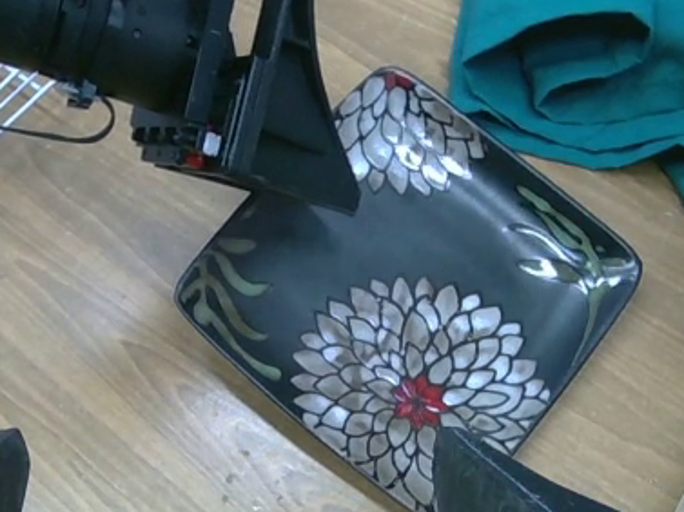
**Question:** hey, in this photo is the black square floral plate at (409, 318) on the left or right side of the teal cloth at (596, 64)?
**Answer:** left

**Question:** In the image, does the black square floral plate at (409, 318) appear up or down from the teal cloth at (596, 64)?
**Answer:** down

